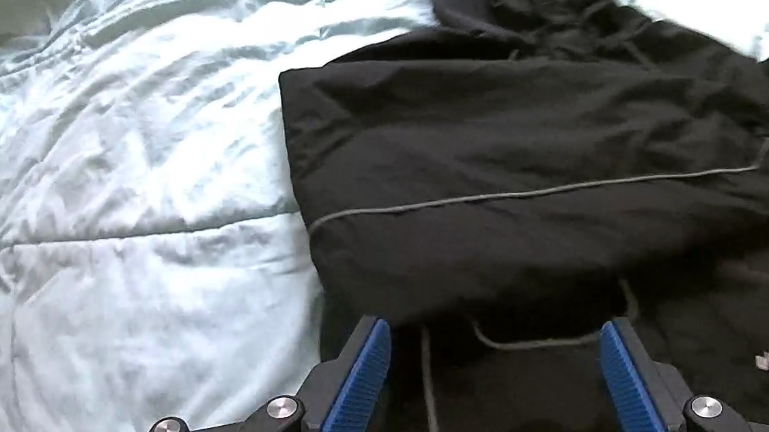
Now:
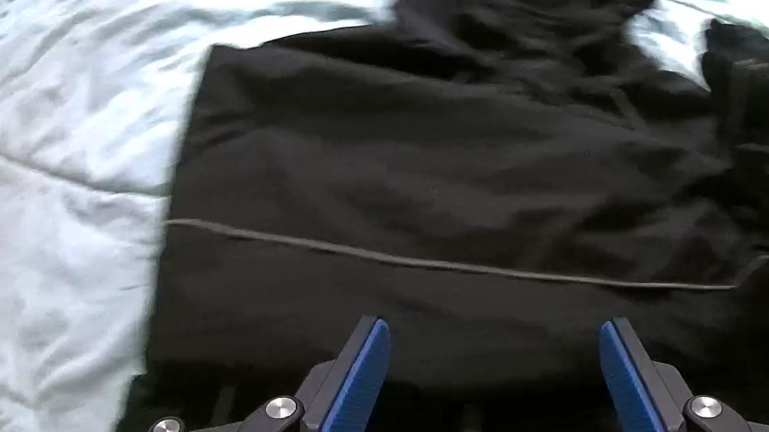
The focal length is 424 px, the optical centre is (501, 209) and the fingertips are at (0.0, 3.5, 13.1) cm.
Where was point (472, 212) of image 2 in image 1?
[571, 147]
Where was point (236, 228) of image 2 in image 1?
[399, 206]
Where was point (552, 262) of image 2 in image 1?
[639, 167]
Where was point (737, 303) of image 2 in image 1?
[766, 174]
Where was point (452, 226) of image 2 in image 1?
[564, 159]
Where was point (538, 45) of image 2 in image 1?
[561, 19]
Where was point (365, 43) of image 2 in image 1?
[432, 43]
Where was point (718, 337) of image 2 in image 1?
[765, 198]
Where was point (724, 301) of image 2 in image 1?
[756, 175]
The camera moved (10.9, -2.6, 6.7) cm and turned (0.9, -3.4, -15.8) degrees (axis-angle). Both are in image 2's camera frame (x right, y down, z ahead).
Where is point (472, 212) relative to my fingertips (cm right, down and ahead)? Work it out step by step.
Match in image 1: (571, 147)
Lens distortion: small
Without the rotation = (571, 147) rotated by (-0.9, 3.4, 15.8) degrees = (610, 178)
Disparity in x = 610 - 472 = 138 px
Pixels from centre = 610 - 501 = 109 px
Depth = (focal length * move right - pixels from centre * move ahead) / disparity = (424 * 10.9 - 109 * 6.7) / 138 = (4621.6 - 730.3) / 138 = 3891.3 / 138 = 28.2 cm
Right of the camera = (x - centre x) * depth / focal length = (472 - 501) * 28.2 / 424 = -1.9 cm
Down from the camera = (y - centre y) * depth / focal length = (212 - 209) * 28.2 / 424 = 0.2 cm
Offset = (right, down, depth) - fingertips = (-1.9, 0.2, 28.2) - (0.0, 3.5, 13.1) = (-1.9, -3.3, 15.1) cm
Is that point where the fingertips would close? no
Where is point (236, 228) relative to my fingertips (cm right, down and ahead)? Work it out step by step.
Match in image 1: (399, 206)
Lens distortion: too large to triangulate
Depth by eye ~ 22.6 cm
Right of the camera ~ -16.4 cm
Down from the camera ~ 1.2 cm
Offset = (right, down, depth) - fingertips = (-16.4, 1.2, 22.6) - (0.0, 3.5, 13.1) = (-16.4, -2.3, 9.5) cm
Is that point where the fingertips would close? no
